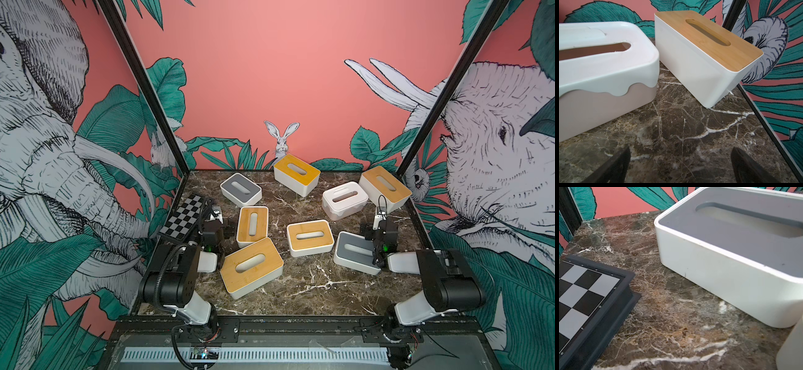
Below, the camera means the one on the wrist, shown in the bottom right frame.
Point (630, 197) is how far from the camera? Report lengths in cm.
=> 42.0 cm
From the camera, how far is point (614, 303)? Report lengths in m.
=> 0.189 m
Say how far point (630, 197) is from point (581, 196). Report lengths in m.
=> 0.121 m
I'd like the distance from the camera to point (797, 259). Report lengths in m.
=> 0.174 m
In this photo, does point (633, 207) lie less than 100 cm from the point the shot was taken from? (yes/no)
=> Yes
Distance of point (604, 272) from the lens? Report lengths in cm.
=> 21.9 cm
